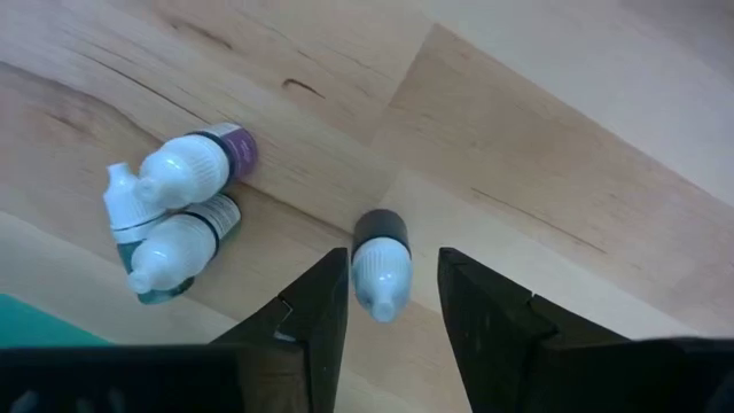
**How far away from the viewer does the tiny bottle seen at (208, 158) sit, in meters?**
0.096 m

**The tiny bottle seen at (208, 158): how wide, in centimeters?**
1.7 cm

